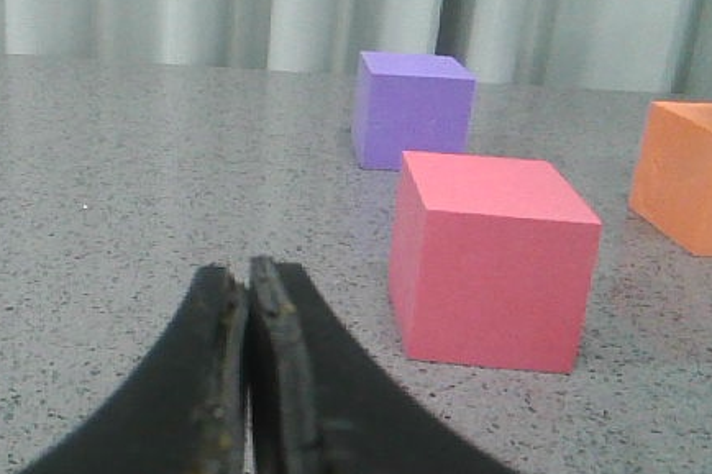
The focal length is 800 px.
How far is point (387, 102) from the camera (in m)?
0.474
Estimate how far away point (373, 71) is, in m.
0.472
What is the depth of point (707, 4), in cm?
73.4
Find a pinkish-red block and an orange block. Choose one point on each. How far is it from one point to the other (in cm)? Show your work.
Pinkish-red block: at (494, 245), depth ≈ 28.2 cm
Orange block: at (701, 173), depth ≈ 39.7 cm
Offset across the image ≈ 13.7 cm
Depth offset = 39.7 − 28.2 = 11.5 cm
Straight-line distance = √(offset across the image² + depth offset²) = √(13.7² + 11.5²) = 17.9 cm
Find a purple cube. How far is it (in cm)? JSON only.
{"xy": [414, 99], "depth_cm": 47.3}
